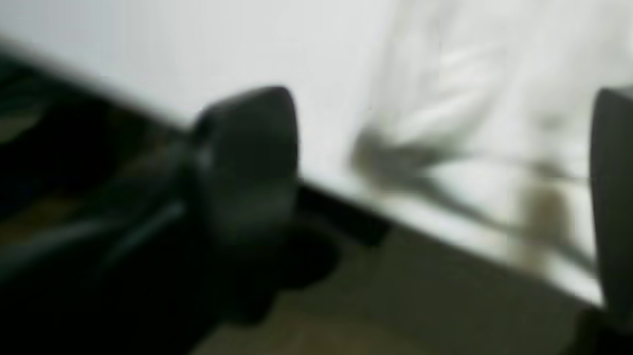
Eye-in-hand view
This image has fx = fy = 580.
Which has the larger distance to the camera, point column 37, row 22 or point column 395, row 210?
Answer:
Point column 37, row 22
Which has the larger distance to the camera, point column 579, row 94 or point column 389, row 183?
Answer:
Point column 389, row 183
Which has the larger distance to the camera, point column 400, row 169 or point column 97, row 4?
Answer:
Point column 97, row 4
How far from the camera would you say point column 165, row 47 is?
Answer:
7 in
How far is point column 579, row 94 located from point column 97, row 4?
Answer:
5 in
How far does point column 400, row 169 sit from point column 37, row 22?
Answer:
5 in
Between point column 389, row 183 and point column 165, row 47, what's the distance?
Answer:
3 in
